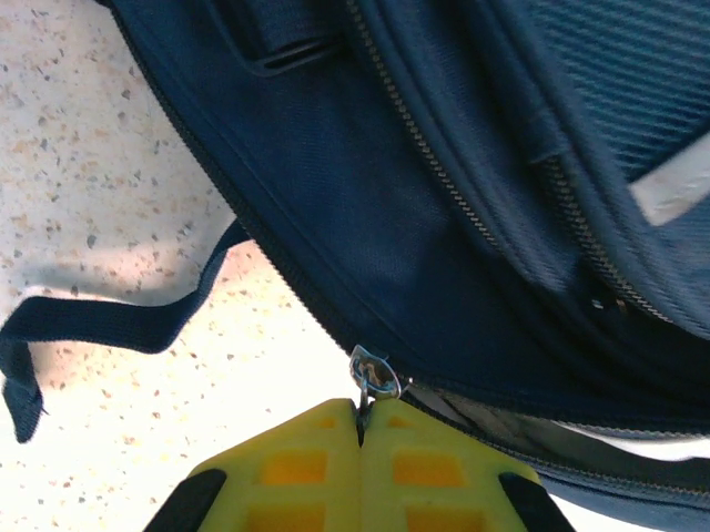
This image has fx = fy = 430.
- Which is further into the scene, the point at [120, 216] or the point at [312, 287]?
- The point at [120, 216].
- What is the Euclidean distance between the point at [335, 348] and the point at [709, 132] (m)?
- 0.125 m.
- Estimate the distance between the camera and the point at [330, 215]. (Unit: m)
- 0.098 m.
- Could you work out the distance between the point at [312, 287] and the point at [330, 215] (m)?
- 0.017 m.
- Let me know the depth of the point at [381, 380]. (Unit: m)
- 0.087 m.
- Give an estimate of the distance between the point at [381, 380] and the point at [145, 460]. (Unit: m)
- 0.125 m.
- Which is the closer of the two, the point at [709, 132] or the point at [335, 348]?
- The point at [709, 132].
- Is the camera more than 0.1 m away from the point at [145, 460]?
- Yes.
